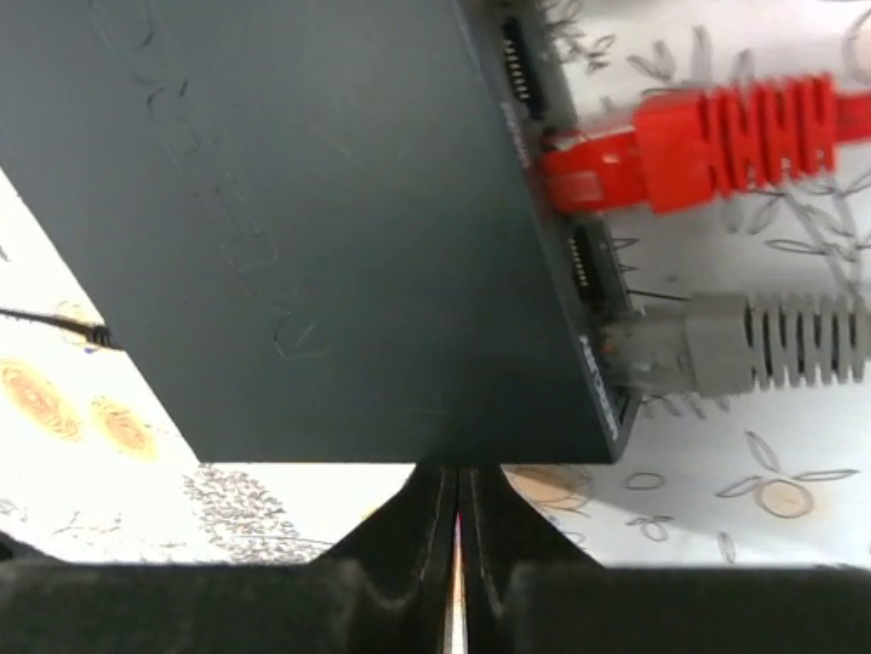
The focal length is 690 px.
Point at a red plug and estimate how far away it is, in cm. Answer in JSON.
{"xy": [696, 148], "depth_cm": 8.4}
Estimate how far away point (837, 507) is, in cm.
12.0
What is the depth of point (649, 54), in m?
0.092
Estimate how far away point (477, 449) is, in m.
0.116
